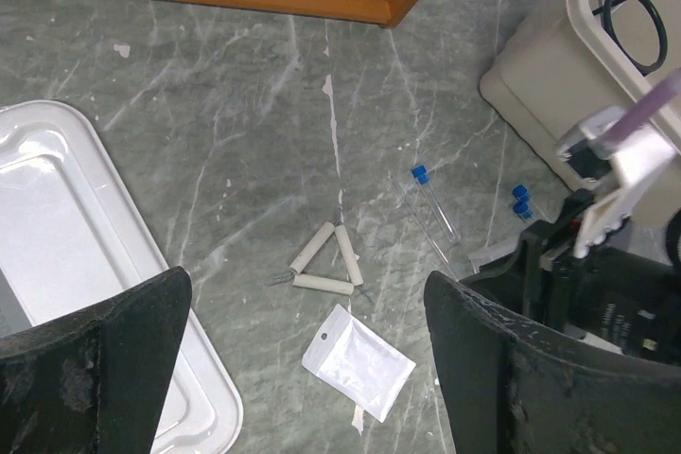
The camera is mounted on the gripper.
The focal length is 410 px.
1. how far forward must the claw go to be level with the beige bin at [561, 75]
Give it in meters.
0.260
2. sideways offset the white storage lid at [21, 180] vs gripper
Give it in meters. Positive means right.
-0.204
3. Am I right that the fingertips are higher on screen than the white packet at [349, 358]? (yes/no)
yes
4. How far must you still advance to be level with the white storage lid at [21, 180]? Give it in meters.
0.120
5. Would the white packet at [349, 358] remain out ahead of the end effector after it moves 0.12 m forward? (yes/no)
no
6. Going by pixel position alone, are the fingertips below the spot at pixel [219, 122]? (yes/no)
yes
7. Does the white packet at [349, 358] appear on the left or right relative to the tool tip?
right
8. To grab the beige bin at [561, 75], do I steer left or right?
right
